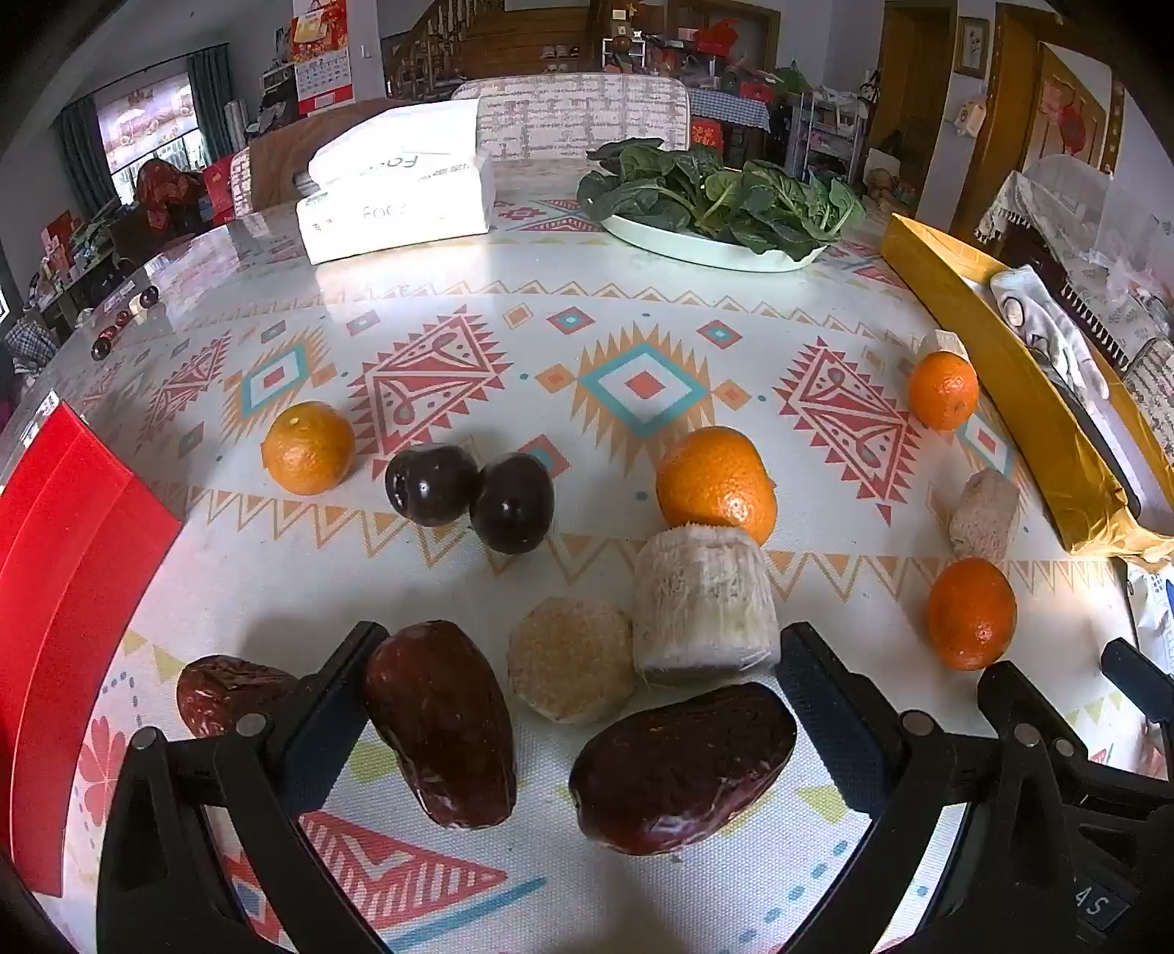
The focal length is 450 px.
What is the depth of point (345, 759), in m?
0.074
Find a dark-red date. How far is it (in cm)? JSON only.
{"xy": [662, 776], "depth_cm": 6.6}
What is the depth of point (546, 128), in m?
0.564
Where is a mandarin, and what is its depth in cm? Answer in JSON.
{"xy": [943, 382], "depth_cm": 14.3}
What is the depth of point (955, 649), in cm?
9.1
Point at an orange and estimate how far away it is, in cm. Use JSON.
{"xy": [711, 478], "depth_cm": 10.7}
